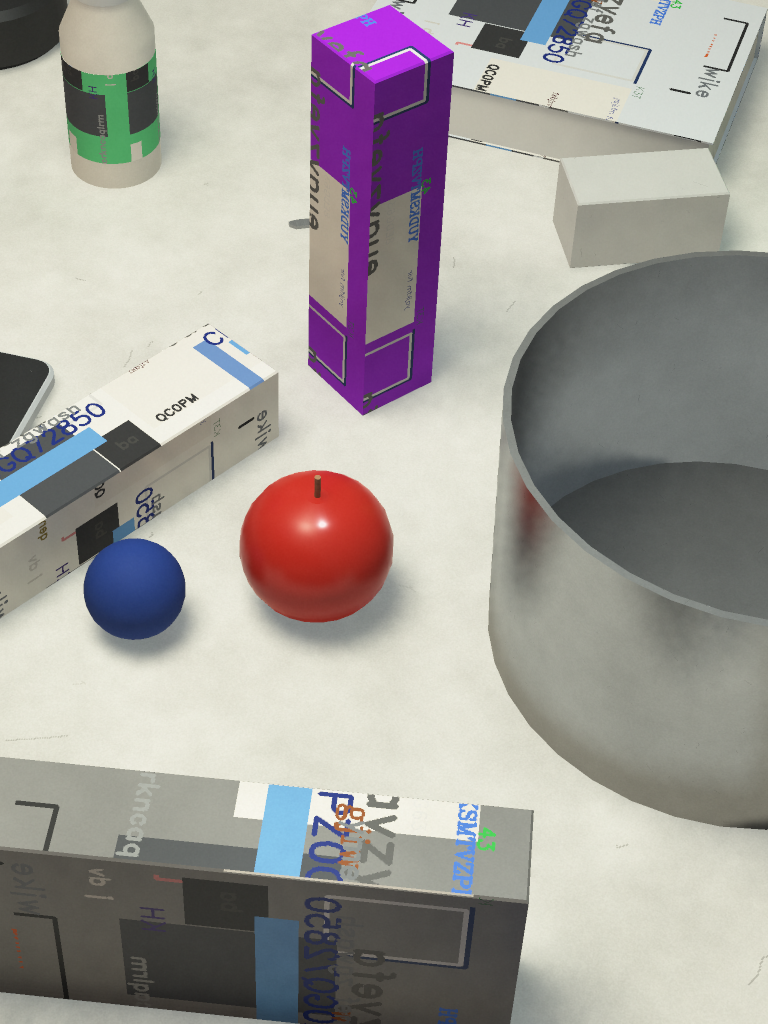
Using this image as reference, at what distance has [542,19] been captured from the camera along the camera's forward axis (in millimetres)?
1059

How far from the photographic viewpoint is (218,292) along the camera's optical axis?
94.1 centimetres

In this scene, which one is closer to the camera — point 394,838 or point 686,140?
point 394,838

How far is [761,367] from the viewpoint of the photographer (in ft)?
2.71

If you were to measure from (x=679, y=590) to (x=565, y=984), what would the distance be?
0.624 feet

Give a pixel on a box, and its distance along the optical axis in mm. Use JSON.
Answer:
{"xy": [639, 206], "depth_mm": 942}

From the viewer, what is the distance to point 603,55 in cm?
103.7

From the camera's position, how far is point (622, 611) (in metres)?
0.68

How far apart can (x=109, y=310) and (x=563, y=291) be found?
215 millimetres

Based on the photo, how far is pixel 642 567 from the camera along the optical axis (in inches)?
32.31

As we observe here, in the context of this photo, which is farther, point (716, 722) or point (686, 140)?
point (686, 140)

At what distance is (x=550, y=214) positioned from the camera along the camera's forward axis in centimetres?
99.3

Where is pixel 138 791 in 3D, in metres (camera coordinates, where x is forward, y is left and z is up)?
(0.632, 0.078, -0.089)

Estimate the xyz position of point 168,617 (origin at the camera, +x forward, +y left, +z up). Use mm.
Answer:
(772, 84, -41)

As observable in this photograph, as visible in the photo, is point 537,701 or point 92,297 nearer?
point 537,701

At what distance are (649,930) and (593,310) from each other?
24.0 centimetres

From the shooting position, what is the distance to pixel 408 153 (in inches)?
31.37

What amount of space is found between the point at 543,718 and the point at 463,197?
1.122ft
